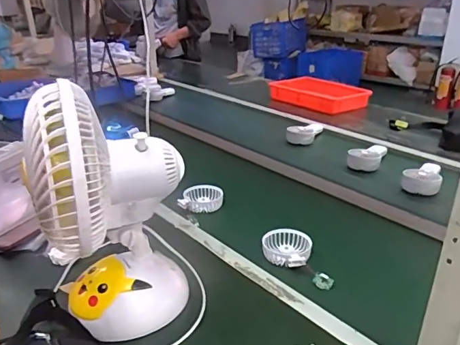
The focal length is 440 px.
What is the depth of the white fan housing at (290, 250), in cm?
81.7
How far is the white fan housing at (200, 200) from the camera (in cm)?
100.7
